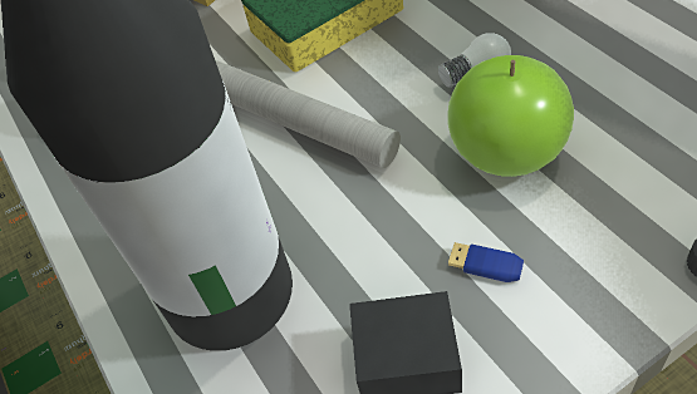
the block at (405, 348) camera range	35.3cm
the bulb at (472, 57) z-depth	47.6cm
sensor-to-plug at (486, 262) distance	39.9cm
